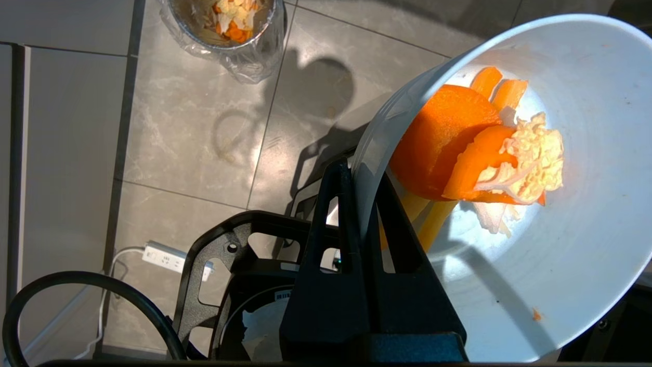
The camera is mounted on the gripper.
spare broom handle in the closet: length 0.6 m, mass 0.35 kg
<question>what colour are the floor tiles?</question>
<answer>The floor tiles are grey.</answer>
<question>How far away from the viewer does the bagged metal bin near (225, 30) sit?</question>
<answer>841 millimetres.</answer>
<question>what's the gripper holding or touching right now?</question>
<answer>It's gripping the rim of a large container with orange peel in it.</answer>
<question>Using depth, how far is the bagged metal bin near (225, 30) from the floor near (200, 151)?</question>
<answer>345 millimetres.</answer>
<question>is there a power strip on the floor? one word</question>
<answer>Yes</answer>
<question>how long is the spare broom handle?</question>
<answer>0.6 m</answer>
